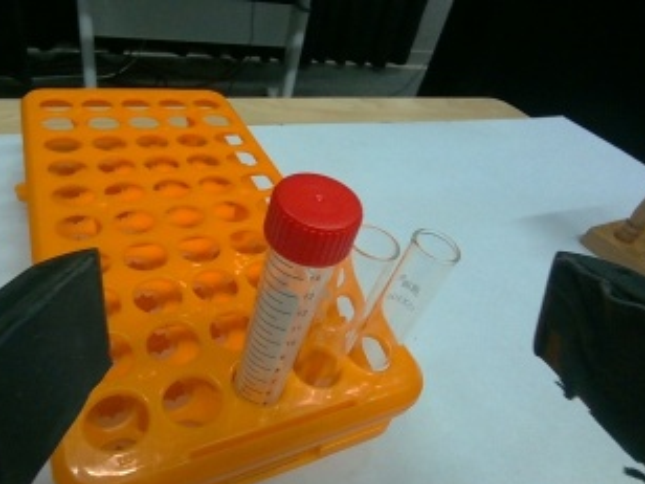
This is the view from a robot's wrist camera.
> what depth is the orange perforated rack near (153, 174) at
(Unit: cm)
23 centimetres.
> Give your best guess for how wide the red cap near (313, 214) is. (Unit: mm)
19 millimetres.
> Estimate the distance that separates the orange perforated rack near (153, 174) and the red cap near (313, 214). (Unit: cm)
15 centimetres.
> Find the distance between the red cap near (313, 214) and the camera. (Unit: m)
0.10 metres.
